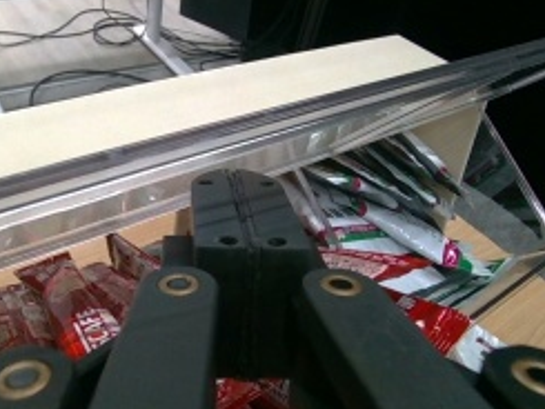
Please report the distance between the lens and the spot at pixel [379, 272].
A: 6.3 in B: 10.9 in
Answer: A
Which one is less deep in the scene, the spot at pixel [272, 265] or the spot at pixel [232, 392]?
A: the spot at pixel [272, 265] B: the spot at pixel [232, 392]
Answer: A
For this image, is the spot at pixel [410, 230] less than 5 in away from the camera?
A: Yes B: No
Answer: B
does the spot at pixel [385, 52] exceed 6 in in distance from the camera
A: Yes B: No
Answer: A
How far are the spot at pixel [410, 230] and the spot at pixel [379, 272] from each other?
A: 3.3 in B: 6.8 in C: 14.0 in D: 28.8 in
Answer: A
